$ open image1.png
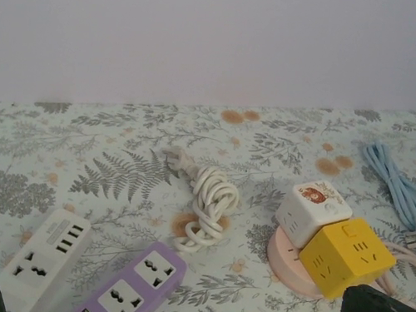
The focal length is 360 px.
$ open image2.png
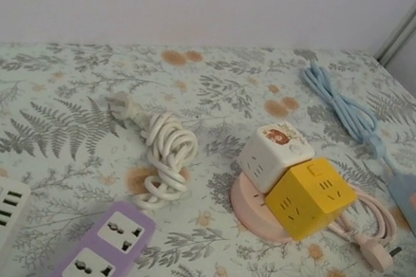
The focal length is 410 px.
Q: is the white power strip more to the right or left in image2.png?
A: left
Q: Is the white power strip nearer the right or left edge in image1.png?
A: left
